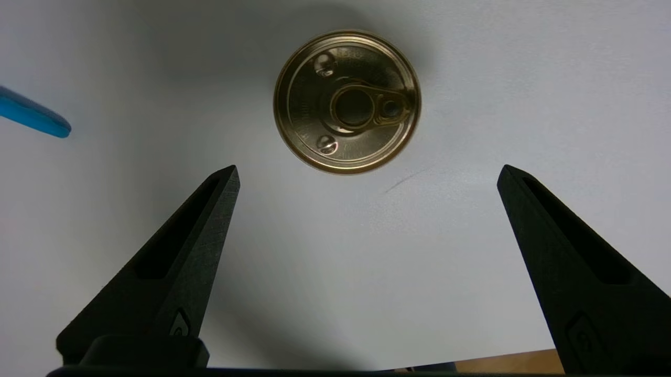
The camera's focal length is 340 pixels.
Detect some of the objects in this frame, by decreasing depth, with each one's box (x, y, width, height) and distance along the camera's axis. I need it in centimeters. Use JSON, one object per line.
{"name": "blue pen", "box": [0, 86, 71, 52], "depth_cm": 18.0}
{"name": "gold tin can", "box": [274, 30, 146, 144], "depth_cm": 15.4}

